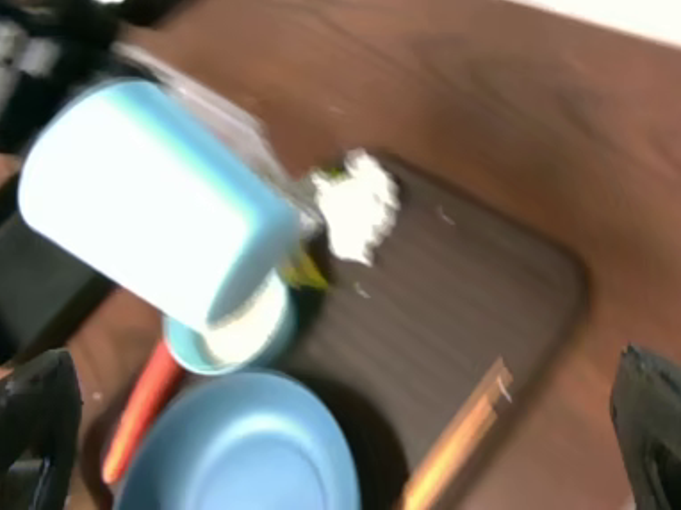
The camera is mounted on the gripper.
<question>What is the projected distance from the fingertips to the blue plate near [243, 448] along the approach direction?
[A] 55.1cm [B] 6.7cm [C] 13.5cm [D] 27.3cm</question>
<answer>[D]</answer>
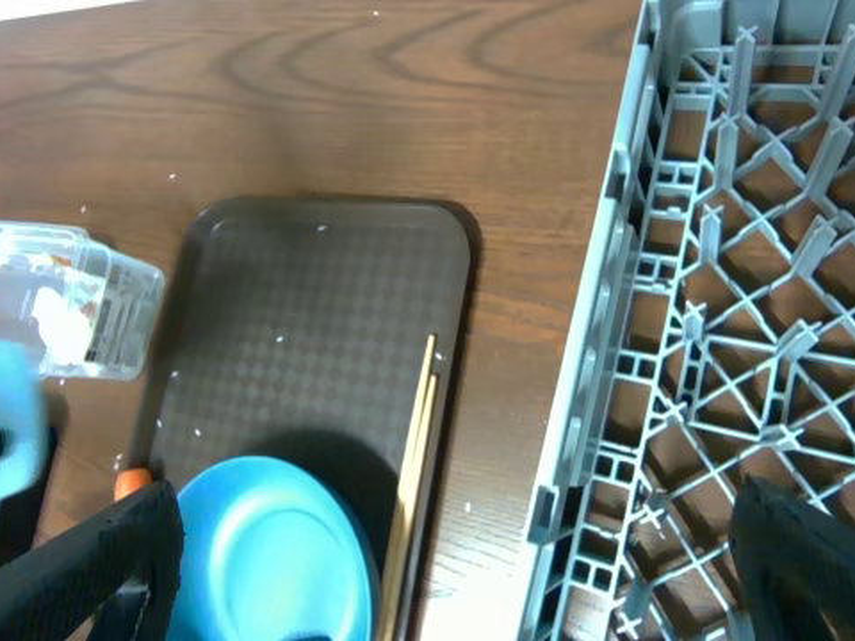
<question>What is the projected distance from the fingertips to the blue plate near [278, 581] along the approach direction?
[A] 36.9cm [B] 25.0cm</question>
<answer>[B]</answer>
